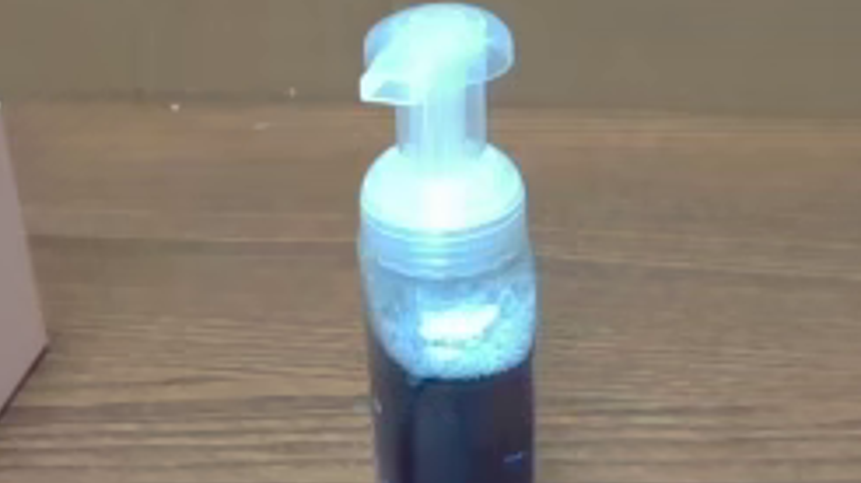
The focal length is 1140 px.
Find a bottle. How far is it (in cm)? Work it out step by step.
Pixel: (449, 386)
Opposite edges: (370, 332), (538, 321)
Span in pixels = √((538 - 370)² + (332 - 321)²) = 168 px
Real span ≈ 4.0 cm
Distance from the camera = focal length × real span / span in pixels = 1140 × 4.0 / 168 = 27.1 cm
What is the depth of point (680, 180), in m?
0.562
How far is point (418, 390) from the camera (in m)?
0.270
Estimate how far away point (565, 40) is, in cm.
61.5
